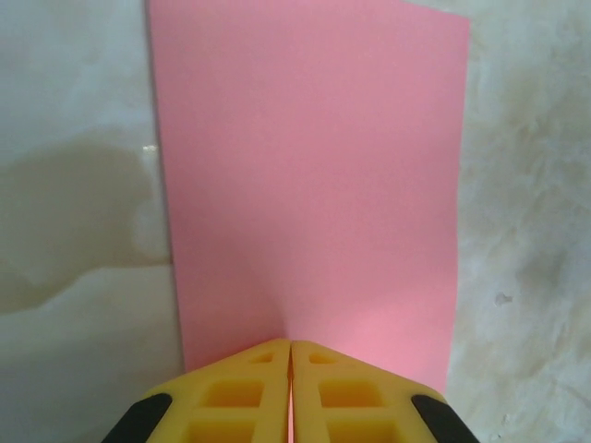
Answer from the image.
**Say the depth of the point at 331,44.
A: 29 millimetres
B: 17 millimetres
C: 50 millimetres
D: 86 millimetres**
D

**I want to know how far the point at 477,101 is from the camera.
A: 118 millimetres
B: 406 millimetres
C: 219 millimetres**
A

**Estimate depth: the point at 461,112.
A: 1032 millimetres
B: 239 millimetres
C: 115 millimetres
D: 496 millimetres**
C

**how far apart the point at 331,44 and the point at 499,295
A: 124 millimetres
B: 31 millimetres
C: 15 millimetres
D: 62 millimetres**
A

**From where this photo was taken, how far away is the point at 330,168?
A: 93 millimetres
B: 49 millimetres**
A

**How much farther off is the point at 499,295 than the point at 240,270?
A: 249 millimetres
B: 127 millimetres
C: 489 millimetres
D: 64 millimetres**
D

